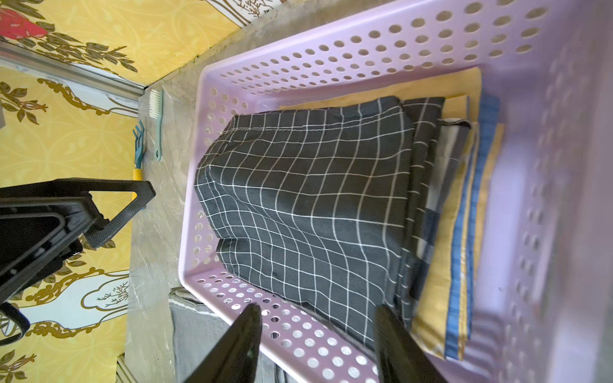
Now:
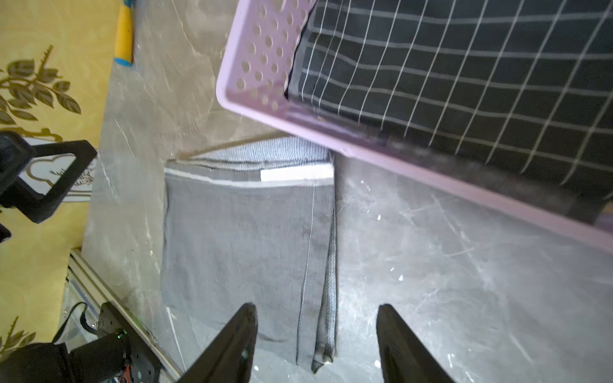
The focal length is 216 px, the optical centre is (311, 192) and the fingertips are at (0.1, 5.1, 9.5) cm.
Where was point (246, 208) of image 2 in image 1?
[222, 330]
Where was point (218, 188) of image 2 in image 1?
[203, 315]
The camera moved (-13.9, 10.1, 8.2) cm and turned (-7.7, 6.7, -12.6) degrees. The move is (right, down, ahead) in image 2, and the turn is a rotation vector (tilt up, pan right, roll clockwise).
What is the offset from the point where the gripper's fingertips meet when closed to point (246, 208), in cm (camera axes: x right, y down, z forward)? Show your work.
Match in image 1: (222, 330)
Lens distortion: small
Without the rotation = (222, 330) rotated by (7.7, -6.7, 12.6) degrees = (173, 275)
Parallax in x = 173 − 246 = -73 px
Pixels from centre = 173 − 311 = -138 px
Depth = (focal length × move right − pixels from centre × move ahead) / parallax = (216 × (-13.9) − (-138) × 8.2) / (-73) = (-3002.4 − (-1131.6)) / (-73) = -1870.8 / (-73) = 25.6 cm
Right of the camera = (x − centre x) × depth / focal length = (246 − 311) × 25.6 / 216 = -7.7 cm
Down from the camera = (y − centre y) × depth / focal length = (208 − 192) × 25.6 / 216 = 1.9 cm
From the fingertips = (right, down, depth) − fingertips = (-7.7, 1.9, 25.6) − (0.1, 5.1, 9.5) = (-7.8, -3.2, 16.1) cm
Would the fingertips close on that exact spot? no
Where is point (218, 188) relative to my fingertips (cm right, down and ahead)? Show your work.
Match in image 1: (203, 315)
Lens distortion: small, but non-square pixels can throw off triangulation
Depth ≈ 26.7 cm
Right of the camera = (x − centre x) × depth / focal length = (218 − 311) × 26.7 / 216 = -11.5 cm
Down from the camera = (y − centre y) × depth / focal length = (188 − 192) × 26.7 / 216 = -0.5 cm
From the fingertips = (right, down, depth) − fingertips = (-11.5, -0.5, 26.7) − (0.1, 5.1, 9.5) = (-11.6, -5.6, 17.2) cm
Would the fingertips close on that exact spot? no
